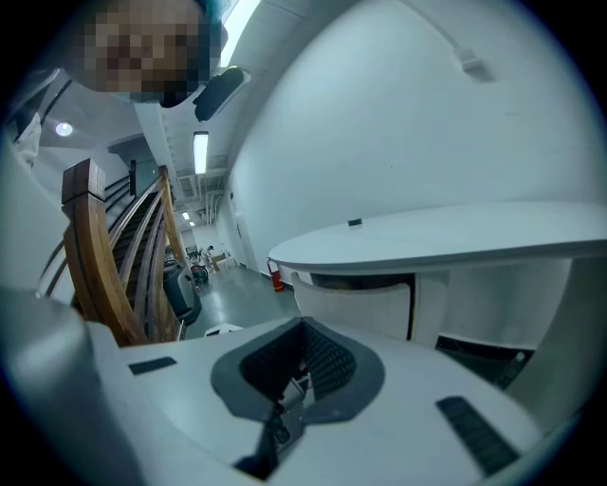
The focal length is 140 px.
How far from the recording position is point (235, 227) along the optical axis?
3252 millimetres

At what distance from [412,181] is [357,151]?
33.9 cm

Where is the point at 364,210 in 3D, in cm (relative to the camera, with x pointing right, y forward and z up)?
(34.0, 77.0, 19.3)

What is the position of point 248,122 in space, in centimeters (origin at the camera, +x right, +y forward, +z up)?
(-74.1, 150.3, 161.2)

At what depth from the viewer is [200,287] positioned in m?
2.765

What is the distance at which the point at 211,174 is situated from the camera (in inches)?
100.11

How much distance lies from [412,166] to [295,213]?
3.159 feet

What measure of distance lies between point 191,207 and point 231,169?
2.618m

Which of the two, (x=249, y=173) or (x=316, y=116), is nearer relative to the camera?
(x=316, y=116)

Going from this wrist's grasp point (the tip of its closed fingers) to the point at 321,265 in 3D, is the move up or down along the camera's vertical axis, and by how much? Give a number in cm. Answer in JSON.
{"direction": "up", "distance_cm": 2.6}

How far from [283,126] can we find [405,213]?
1.229 meters

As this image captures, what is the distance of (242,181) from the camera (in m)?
2.162

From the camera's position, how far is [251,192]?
1.948 m

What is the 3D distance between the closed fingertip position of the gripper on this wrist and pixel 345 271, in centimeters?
8.5

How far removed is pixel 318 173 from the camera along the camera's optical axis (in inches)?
37.29

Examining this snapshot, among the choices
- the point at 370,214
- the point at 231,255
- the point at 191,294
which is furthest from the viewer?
the point at 231,255

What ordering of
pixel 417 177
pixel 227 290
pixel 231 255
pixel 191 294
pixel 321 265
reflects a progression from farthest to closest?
pixel 231 255, pixel 227 290, pixel 191 294, pixel 417 177, pixel 321 265

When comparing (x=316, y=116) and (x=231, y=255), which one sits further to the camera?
(x=231, y=255)

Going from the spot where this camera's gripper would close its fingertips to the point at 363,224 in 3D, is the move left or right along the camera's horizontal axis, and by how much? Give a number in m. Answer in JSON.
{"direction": "right", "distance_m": 0.200}

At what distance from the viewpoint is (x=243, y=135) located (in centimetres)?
172.5

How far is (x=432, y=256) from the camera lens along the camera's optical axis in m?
0.113

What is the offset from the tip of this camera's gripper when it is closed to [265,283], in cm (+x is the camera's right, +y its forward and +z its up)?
(-65.6, 220.2, -60.3)

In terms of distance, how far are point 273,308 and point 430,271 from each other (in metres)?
1.605

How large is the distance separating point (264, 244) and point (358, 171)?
1.707 meters

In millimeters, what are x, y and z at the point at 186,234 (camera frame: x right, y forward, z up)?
(-3982, 4026, 311)

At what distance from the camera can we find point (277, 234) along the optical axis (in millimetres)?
1680

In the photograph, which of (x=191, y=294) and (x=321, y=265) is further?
(x=191, y=294)
